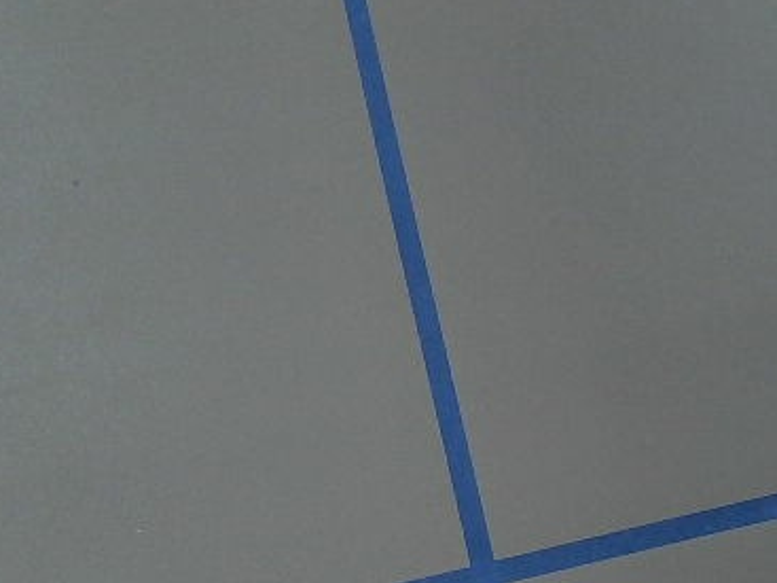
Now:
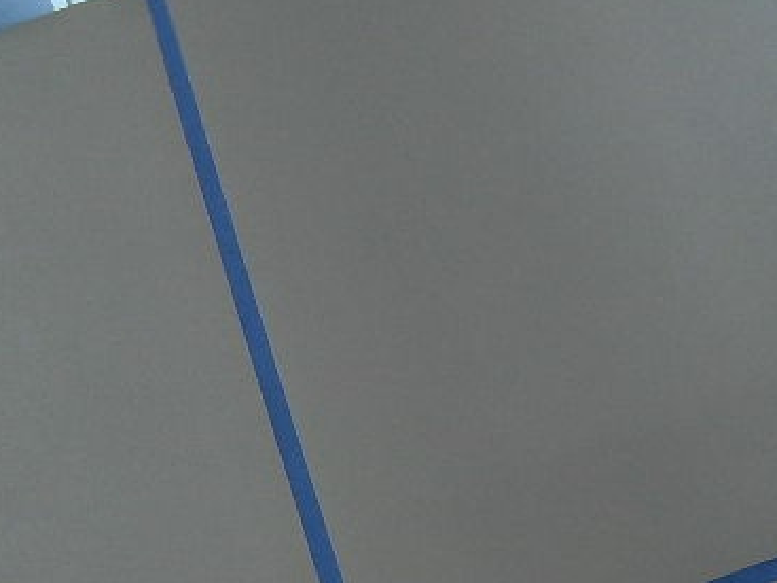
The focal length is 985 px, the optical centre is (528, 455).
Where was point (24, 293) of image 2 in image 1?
[143, 84]
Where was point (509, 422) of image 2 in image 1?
[659, 279]
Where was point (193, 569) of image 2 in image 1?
[307, 400]
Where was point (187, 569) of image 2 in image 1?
[301, 399]
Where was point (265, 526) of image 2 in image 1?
[387, 363]
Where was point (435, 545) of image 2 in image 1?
[567, 403]
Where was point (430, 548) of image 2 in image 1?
[562, 405]
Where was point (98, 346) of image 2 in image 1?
[219, 150]
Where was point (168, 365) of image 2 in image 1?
[294, 178]
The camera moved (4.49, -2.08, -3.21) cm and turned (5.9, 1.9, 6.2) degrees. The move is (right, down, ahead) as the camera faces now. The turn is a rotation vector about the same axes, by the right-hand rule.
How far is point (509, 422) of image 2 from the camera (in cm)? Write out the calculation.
Match in image 1: (659, 279)
Lens distortion: small
Without the rotation = (659, 279) rotated by (-5.9, -1.9, -6.2) degrees = (610, 371)
Shift in x = 610 - 509 = 101 px
Pixels from centre = 610 - 528 = 82 px
Depth = (focal length * move right - pixels from centre * move ahead) / shift = (985 * 4.49 - 82 * (-3.21)) / 101 = (4422.65 - (-263.22)) / 101 = 4685.87 / 101 = 46.4 cm
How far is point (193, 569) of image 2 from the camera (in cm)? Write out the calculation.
Match in image 1: (307, 400)
Lens distortion: small
Without the rotation = (307, 400) rotated by (-5.9, -1.9, -6.2) degrees = (273, 527)
Shift in x = 273 - 193 = 80 px
Pixels from centre = 273 - 528 = -255 px
Depth = (focal length * move right - pixels from centre * move ahead) / shift = (985 * 4.49 - (-255) * (-3.21)) / 80 = (4422.65 - 818.55) / 80 = 3604.1 / 80 = 45.1 cm
